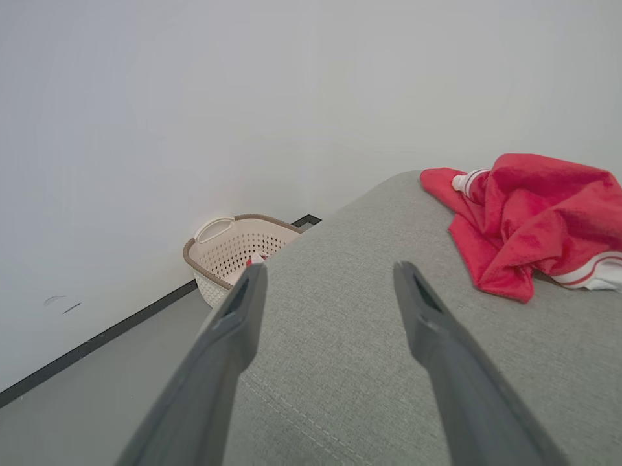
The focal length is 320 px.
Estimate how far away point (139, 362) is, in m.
0.740
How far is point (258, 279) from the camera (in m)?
0.095
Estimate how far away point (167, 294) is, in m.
0.869
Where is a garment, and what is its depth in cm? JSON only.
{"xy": [544, 211], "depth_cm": 27.5}
